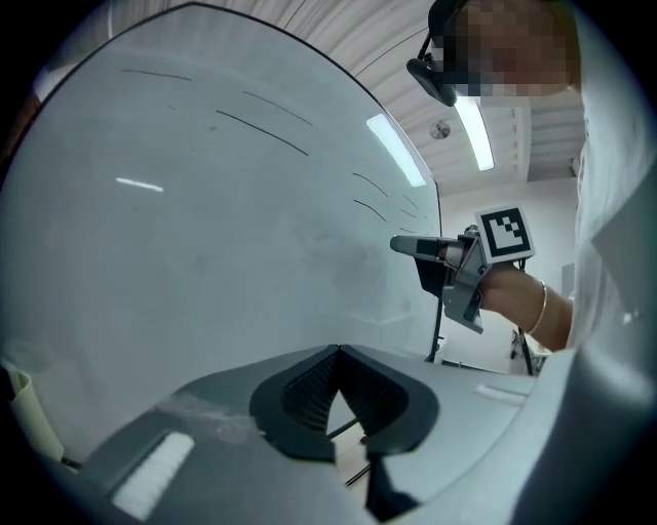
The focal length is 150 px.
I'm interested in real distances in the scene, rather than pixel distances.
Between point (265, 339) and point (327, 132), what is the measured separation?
13.13 inches

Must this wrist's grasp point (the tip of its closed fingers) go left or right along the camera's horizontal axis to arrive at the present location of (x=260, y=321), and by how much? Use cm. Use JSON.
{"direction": "left", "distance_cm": 8.5}

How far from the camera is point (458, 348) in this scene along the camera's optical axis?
59.10 inches

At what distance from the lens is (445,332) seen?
1665 millimetres

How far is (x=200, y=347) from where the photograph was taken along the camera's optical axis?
11.5 centimetres

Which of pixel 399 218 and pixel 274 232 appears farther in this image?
pixel 399 218

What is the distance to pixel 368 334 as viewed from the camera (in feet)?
0.903

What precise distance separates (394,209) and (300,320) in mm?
331

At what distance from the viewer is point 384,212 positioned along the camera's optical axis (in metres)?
0.324

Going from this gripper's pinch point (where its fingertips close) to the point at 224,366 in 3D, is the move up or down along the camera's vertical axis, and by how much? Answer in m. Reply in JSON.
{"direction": "down", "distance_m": 0.055}

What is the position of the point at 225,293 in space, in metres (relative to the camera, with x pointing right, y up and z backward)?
(-0.105, -0.030, -0.136)

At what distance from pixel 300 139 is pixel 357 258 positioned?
20.9 centimetres

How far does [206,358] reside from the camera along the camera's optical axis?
11.7 cm

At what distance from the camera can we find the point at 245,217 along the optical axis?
0.151m

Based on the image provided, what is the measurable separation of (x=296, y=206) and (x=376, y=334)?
0.912ft

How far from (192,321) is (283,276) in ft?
0.352

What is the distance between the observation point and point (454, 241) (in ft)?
0.545

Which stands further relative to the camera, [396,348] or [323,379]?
[396,348]

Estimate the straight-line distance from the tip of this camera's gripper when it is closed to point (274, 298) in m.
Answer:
0.094

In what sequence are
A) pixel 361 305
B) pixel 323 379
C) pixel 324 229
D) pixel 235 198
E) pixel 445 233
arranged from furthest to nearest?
pixel 445 233 → pixel 361 305 → pixel 324 229 → pixel 235 198 → pixel 323 379

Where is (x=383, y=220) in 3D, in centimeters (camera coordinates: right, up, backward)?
(11.5, 9.4, -32.0)

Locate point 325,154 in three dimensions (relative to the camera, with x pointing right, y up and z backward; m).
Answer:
(-0.008, 0.179, -0.222)

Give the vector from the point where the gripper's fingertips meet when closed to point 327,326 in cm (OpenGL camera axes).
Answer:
(-1.2, -3.8, -10.6)

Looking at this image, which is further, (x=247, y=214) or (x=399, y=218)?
(x=399, y=218)

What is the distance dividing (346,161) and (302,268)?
0.212 meters

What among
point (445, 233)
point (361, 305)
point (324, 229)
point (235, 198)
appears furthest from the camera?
point (445, 233)

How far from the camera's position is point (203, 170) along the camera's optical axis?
0.391 feet
